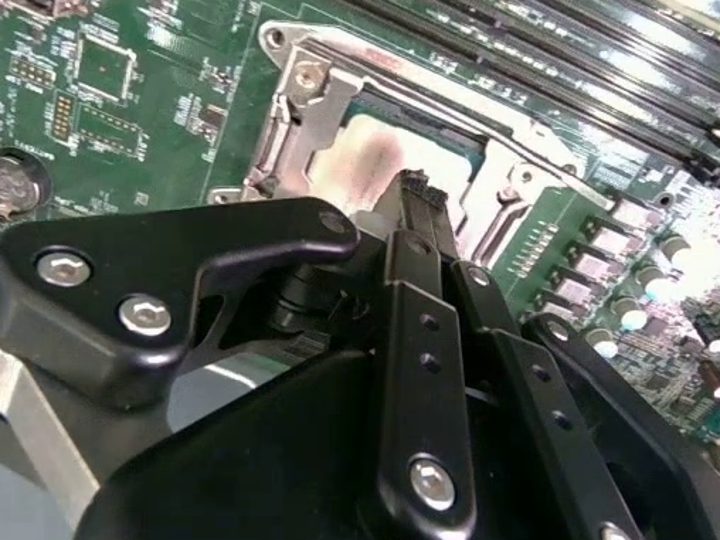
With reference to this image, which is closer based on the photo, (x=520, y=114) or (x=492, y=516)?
(x=492, y=516)

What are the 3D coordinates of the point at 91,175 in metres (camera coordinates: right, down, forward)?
(-0.088, -0.031, 0.184)

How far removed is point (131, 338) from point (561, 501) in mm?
57

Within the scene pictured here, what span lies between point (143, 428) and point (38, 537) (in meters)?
0.107

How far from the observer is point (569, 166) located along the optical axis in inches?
6.51

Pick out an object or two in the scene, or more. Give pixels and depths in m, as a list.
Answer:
- cpu (372,166): 0.164 m

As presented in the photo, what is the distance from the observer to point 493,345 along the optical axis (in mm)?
102

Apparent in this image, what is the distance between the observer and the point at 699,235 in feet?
0.569

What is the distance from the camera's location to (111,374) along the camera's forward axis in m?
0.069

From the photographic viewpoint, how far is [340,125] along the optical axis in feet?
0.523

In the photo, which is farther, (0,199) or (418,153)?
(0,199)

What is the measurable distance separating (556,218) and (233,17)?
11.4 cm

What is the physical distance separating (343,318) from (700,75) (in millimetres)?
117

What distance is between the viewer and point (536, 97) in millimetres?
154

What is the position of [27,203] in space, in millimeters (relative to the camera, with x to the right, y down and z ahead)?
(-110, -22, 186)

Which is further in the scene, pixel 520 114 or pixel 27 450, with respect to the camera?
pixel 520 114

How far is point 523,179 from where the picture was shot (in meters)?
0.164

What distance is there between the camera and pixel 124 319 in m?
0.072
